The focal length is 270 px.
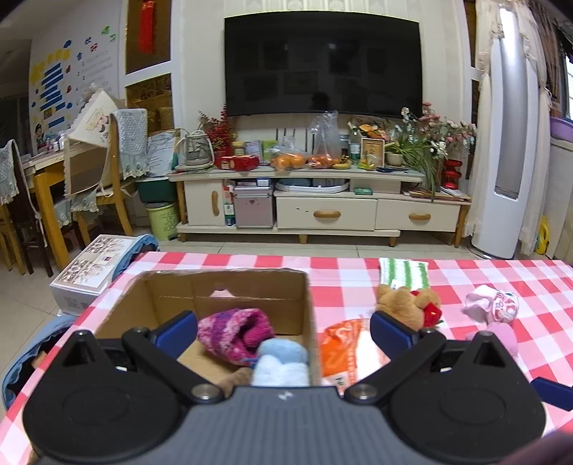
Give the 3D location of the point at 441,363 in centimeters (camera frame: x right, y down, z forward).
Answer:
(5.6, 4.0, 7.8)

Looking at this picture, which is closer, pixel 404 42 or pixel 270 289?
pixel 270 289

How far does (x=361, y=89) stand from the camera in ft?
3.98

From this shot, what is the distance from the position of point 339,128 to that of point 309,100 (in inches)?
9.09

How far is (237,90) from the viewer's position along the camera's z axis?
50.31 inches

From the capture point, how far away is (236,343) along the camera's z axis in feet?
0.86

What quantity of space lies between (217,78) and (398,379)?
1.66 m

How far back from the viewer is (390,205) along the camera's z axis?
127.1cm

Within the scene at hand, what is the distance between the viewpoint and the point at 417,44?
3.333ft

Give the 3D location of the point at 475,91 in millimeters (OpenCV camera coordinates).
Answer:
(1149, -969, 1082)

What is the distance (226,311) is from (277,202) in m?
1.07

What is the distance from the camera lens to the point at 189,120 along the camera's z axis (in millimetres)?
1418

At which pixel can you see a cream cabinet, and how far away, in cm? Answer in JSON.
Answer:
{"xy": [322, 211], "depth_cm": 131.3}

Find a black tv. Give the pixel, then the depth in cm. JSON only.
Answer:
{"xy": [322, 64], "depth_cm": 116.7}

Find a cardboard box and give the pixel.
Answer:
[308,297]

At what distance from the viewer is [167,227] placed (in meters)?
1.49

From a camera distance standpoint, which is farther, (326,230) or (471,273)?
(326,230)

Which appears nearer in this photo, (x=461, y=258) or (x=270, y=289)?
(x=270, y=289)

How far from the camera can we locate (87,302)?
1.394 feet

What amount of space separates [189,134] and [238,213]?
0.54 m
